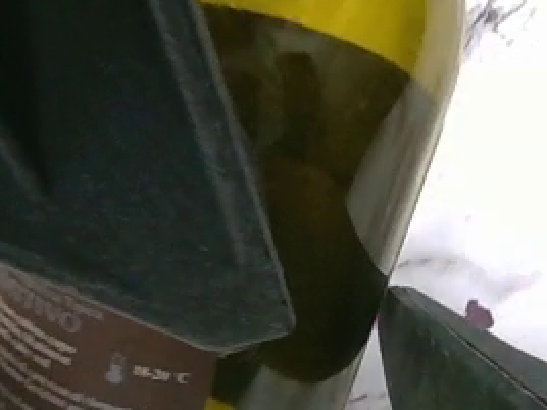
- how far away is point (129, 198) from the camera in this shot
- about 91 millimetres
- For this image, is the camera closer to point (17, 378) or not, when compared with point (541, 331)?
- yes
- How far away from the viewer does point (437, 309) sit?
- about 133 millimetres
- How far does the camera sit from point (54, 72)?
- about 79 millimetres
